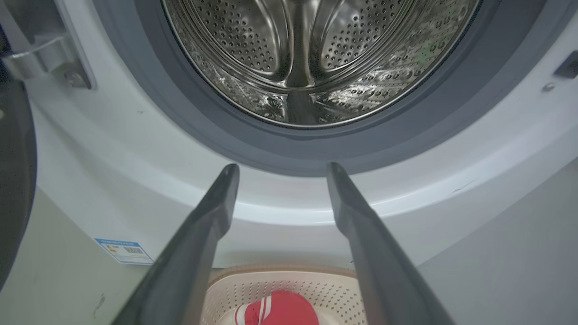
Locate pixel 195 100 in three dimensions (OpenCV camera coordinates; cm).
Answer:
(-8.8, -5.3, 21.3)

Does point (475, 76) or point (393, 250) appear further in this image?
point (475, 76)

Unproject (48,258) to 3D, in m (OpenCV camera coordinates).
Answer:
(-0.489, 0.211, 0.427)

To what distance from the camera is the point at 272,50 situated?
1.764ft

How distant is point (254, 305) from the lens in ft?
1.089

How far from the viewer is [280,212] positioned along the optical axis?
1.018 ft

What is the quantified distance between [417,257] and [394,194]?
0.209 m

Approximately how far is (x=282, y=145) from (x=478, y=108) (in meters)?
0.198

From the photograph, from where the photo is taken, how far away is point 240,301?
39.2cm

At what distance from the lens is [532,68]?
17.6cm

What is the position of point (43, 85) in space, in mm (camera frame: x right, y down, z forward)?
(-190, -54, 163)

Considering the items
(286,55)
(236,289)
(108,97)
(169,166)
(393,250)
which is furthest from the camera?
(286,55)

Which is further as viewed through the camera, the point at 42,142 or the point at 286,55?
the point at 286,55

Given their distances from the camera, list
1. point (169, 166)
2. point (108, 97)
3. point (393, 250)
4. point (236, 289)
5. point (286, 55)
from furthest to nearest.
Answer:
1. point (286, 55)
2. point (236, 289)
3. point (169, 166)
4. point (108, 97)
5. point (393, 250)

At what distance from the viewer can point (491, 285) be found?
50.3 cm

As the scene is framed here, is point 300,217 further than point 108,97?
Yes

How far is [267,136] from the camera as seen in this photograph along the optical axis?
0.893 ft

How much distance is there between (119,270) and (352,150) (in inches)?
20.05

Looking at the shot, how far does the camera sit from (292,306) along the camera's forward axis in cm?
33.9

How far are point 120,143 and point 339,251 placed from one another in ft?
1.158

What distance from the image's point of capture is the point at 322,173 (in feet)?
0.863

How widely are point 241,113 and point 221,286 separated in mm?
265

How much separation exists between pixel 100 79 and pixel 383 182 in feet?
1.015
